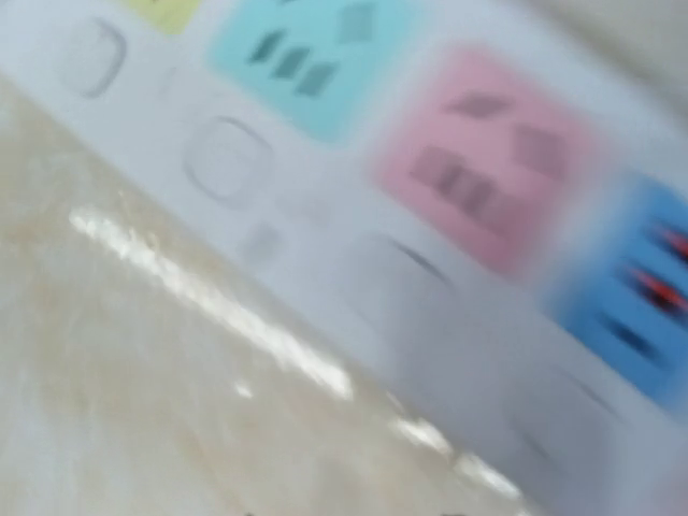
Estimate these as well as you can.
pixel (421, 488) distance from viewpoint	140 mm
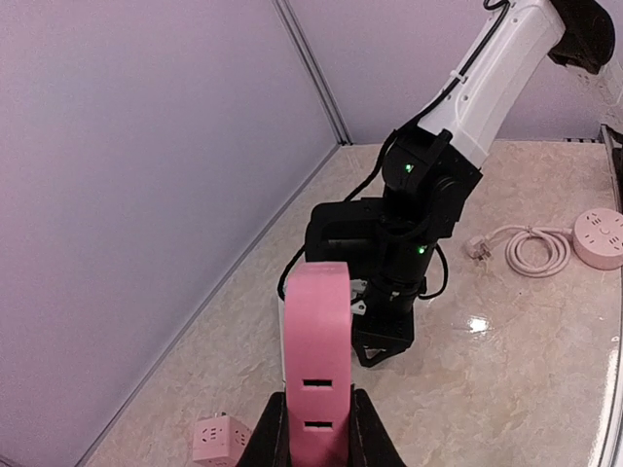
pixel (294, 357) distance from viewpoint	80 mm
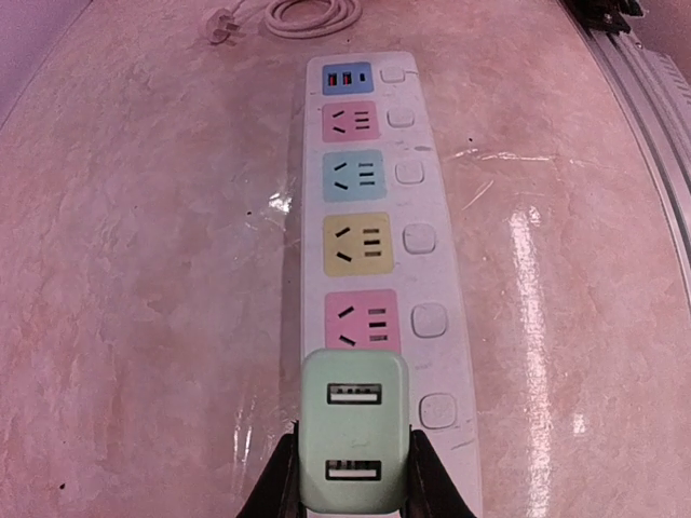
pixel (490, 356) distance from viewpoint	190 mm
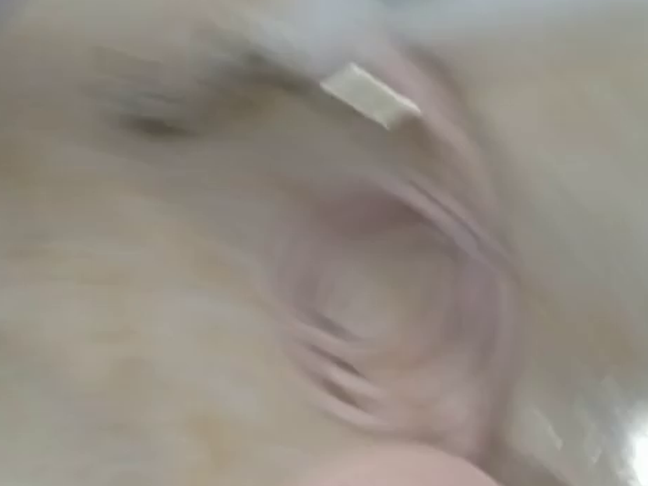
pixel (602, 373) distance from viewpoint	238 mm
